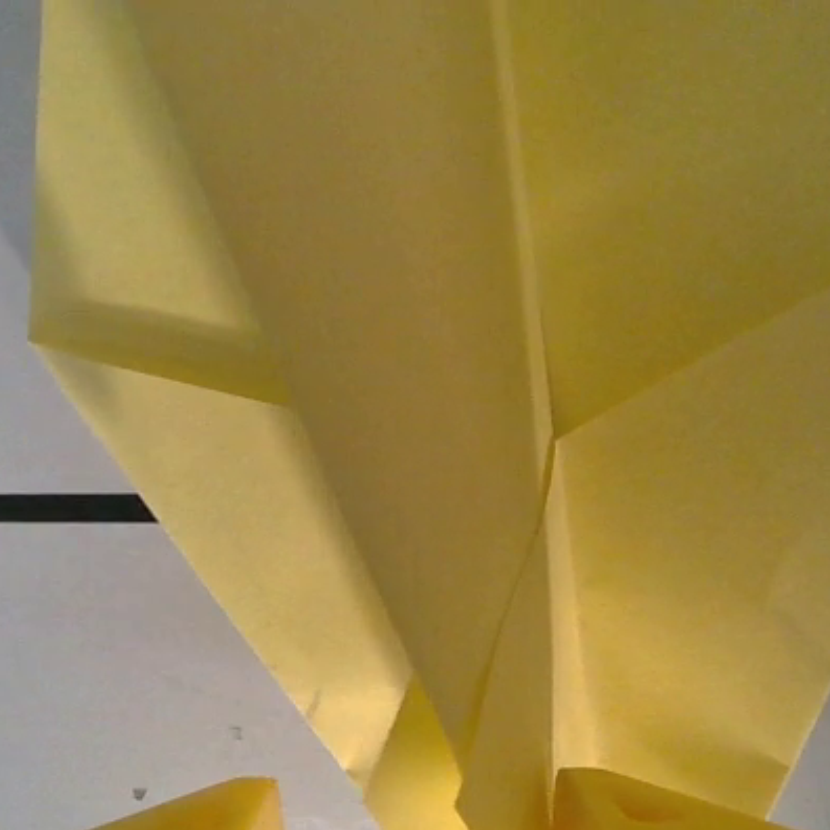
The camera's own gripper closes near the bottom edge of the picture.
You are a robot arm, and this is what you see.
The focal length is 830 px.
Query: Tell me whether the hand should shift up or down, as the wrist camera sees it, to point at the plane at pixel [564, 317].
Result: Up.
Query: Is the plane at pixel [564, 317] beyond where the jaws end up after a 5 cm advance along their pointing direction?
Result: No.
Query: In which direction and by how much should the end effector translate sideways to align with the plane at pixel [564, 317]?
Result: Right 1.7 cm.
